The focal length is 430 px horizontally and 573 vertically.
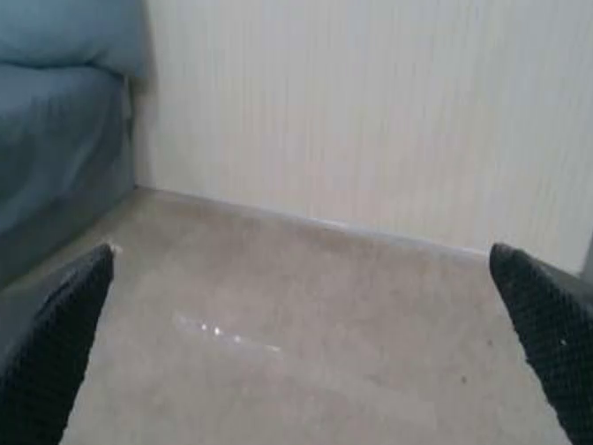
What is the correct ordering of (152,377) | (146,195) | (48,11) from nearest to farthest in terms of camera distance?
(152,377) → (48,11) → (146,195)

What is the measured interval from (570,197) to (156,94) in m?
1.037

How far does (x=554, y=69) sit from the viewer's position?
92.8cm

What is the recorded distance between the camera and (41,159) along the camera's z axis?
890mm

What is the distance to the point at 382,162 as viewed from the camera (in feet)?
3.570

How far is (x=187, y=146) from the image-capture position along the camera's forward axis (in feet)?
4.020

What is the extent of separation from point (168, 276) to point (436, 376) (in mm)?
575

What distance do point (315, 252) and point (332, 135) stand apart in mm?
223

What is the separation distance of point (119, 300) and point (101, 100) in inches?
16.34

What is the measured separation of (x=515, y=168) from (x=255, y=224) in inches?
24.55

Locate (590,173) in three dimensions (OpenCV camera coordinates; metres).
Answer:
(0.623, -0.076, 0.972)

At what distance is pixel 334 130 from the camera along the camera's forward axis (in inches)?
43.17

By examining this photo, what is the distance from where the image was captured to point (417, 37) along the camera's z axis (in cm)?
97.9

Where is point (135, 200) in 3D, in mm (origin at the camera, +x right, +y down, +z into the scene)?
(-469, -46, 1230)

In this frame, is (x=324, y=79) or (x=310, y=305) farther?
(x=324, y=79)

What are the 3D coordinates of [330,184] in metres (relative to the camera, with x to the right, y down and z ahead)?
(0.086, -0.073, 1.144)

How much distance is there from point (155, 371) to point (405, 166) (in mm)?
681

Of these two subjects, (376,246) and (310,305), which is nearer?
(310,305)

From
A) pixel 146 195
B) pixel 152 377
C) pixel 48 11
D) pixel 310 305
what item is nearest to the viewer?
pixel 152 377

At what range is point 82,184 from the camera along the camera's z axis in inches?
40.36

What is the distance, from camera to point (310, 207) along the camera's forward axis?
1.182 meters

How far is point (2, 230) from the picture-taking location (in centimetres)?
82.1

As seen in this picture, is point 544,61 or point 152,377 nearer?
point 152,377
